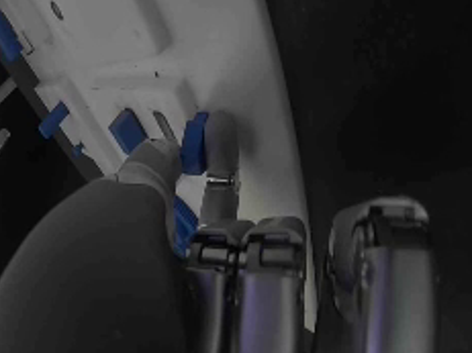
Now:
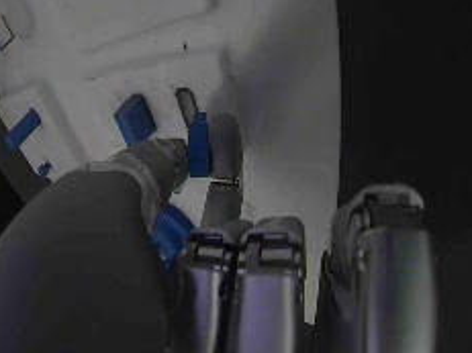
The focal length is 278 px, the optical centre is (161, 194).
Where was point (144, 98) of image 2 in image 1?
[133, 112]
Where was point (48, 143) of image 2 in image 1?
[78, 129]
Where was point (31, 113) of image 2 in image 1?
[61, 104]
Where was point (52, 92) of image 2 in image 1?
[75, 88]
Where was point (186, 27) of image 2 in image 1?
[154, 59]
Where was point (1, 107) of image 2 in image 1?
[40, 92]
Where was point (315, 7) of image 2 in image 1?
[251, 51]
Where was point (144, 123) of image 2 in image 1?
[136, 134]
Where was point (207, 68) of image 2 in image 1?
[169, 100]
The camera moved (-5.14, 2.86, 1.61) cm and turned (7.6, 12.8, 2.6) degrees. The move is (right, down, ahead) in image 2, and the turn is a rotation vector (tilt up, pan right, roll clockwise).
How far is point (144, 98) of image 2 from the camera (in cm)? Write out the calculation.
Same point in image 1: (133, 112)
Lens distortion: too large to triangulate
Depth ≈ 16.7 cm
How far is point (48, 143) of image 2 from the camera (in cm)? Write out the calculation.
Same point in image 1: (78, 129)
Lens distortion: too large to triangulate
Depth ≈ 29.0 cm
